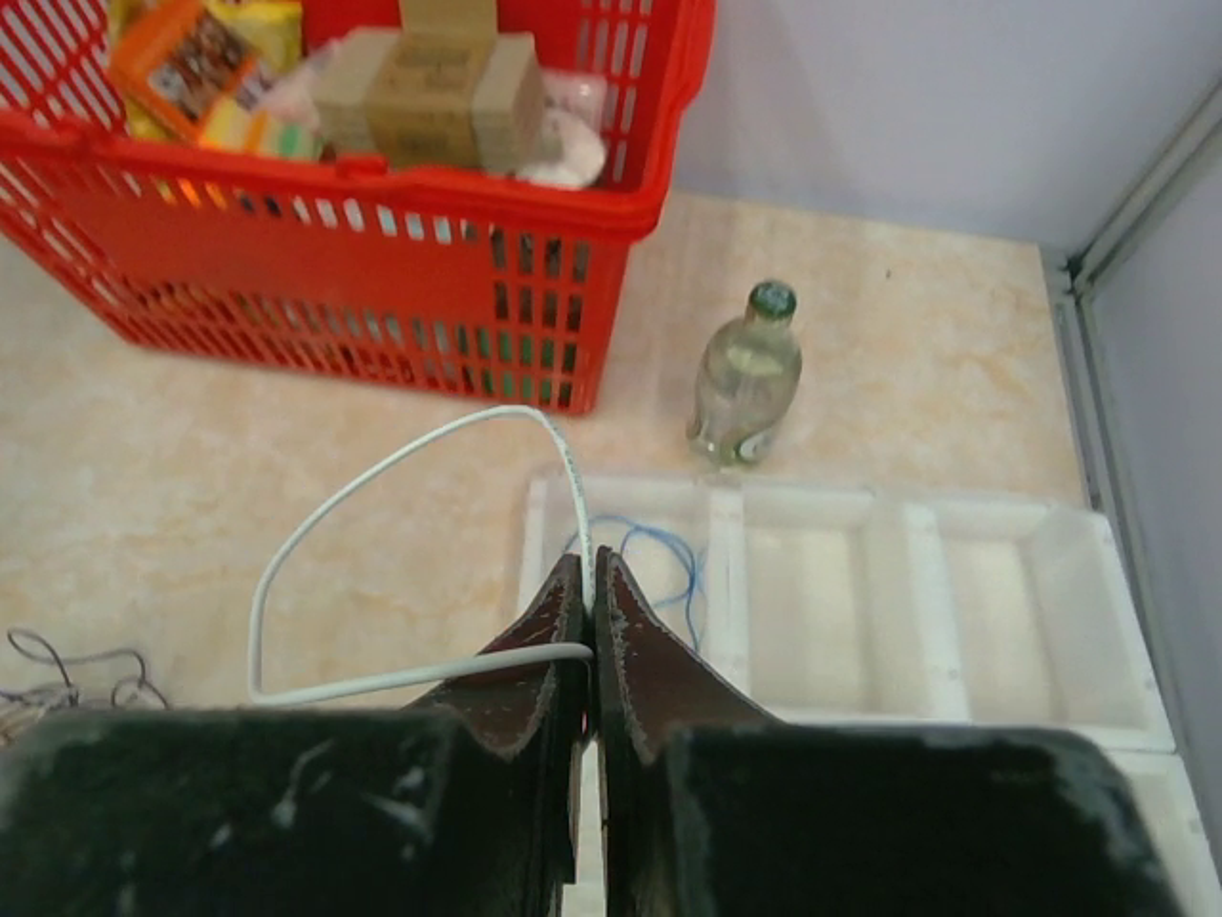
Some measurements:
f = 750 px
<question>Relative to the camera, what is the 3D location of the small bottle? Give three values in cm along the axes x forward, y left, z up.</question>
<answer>[46.3, -8.6, 5.4]</answer>
